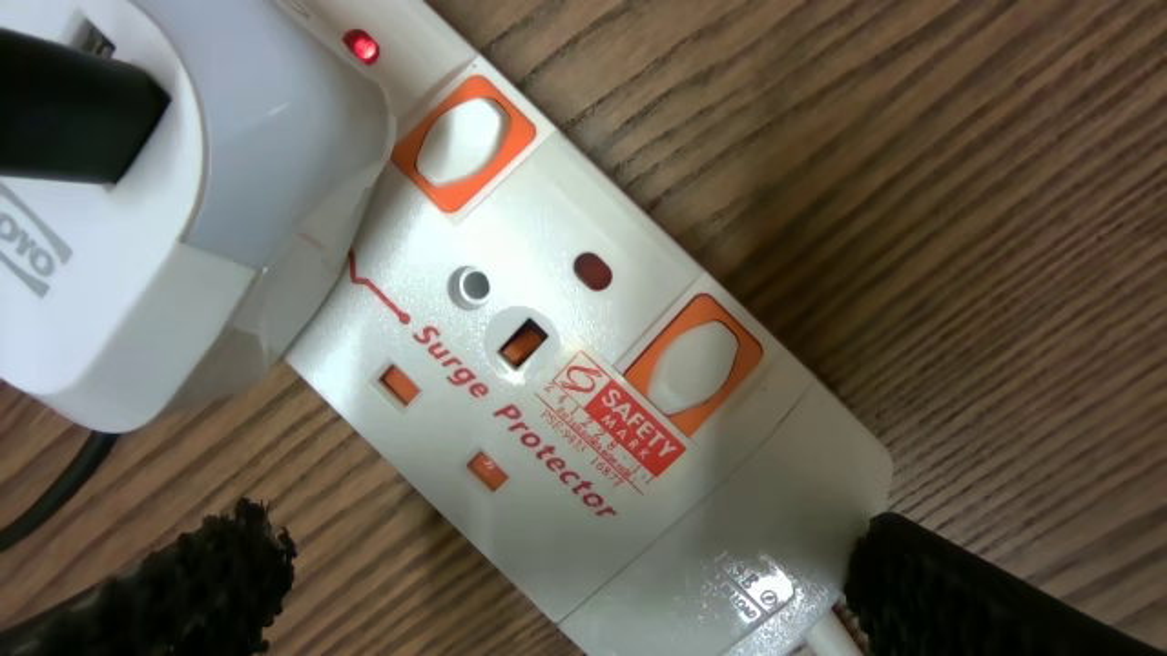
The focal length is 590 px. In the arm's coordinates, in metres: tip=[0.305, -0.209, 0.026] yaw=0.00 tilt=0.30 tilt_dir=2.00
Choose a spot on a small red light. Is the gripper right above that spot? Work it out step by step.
Small red light: at (361, 44)
Going straight down, the gripper lands at: (583, 517)
Gap right in the picture ≈ -0.037 m
Gap up in the picture ≈ 0.081 m
Picture right, in the arm's axes = (cos(yaw), sin(yaw)) = (cos(0.00), sin(0.00)) = (1.000, 0.000)
Picture up, in the arm's axes = (-sin(yaw), cos(yaw)) = (0.000, 1.000)
Move = gap right × picture right + gap up × picture up = -0.037 × (1.000, 0.000) + 0.081 × (0.000, 1.000) = (-0.037, 0.081) m
New position = tip + move = (0.305, -0.209) + (-0.037, 0.081) = (0.268, -0.128) m
Length of the move = √((-0.037)² + 0.081²) = 0.089 m
Lined up (within 0.02 m)? 0.089 ≥ 0.02, so no
